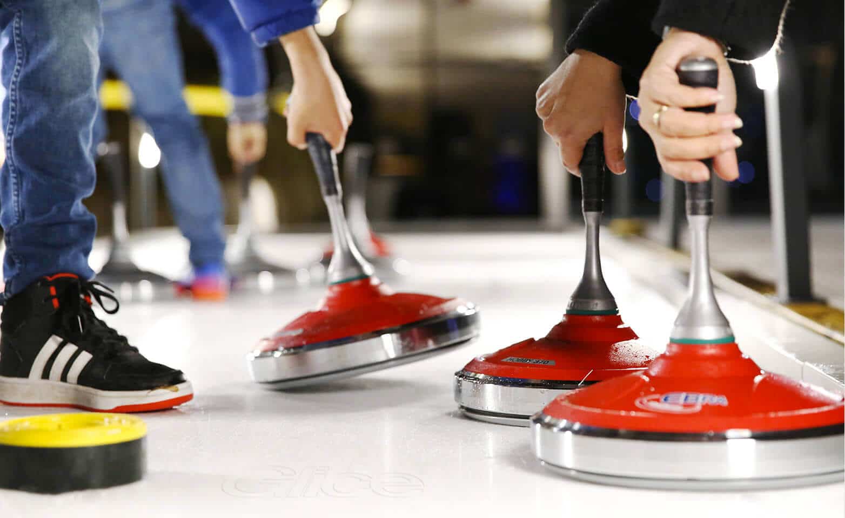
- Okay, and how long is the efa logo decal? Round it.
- approximately 8 cm
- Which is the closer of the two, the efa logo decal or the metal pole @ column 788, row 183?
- the efa logo decal
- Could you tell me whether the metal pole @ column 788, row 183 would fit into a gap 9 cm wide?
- yes
